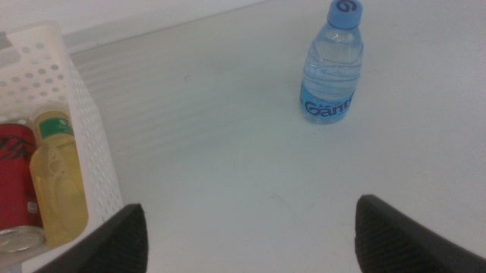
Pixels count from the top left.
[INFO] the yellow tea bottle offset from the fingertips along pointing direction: 209 mm.
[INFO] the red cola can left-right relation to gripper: Left.
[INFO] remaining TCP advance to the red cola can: 211 mm.
